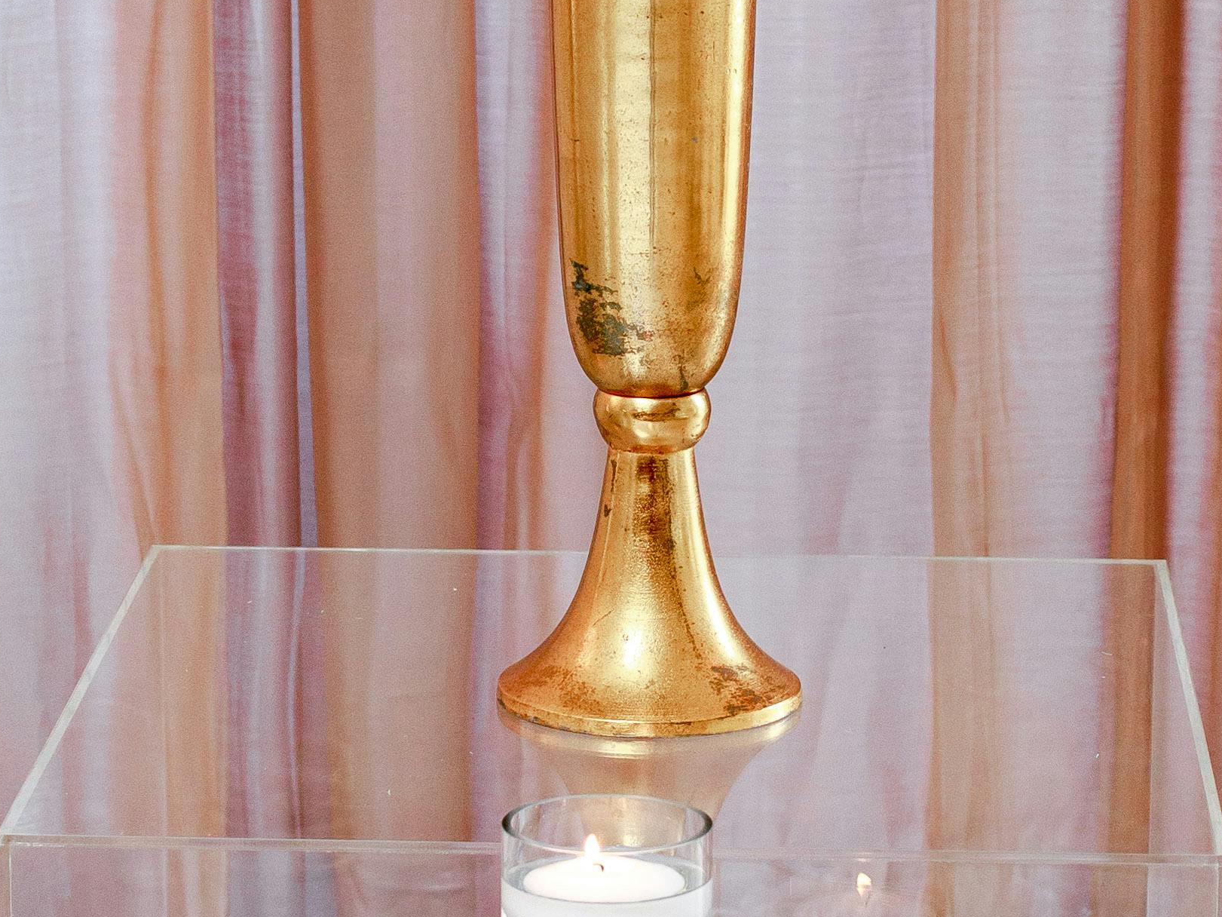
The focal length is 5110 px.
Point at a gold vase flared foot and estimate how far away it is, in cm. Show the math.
Location: (650, 602)
Edges: (646, 738), (653, 399)
Size in the image = √((653 - 646)² + (738 - 399)²) = 339 px
Actual size ≈ 15.0 cm
Depth = focal length · actual size / size in the image = 5110 · 15.0 / 339 = 226.1 cm
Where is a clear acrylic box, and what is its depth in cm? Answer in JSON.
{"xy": [841, 903], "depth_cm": 210.2}
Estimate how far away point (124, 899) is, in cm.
209.7
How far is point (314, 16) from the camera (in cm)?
279.3
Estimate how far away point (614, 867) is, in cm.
197.1
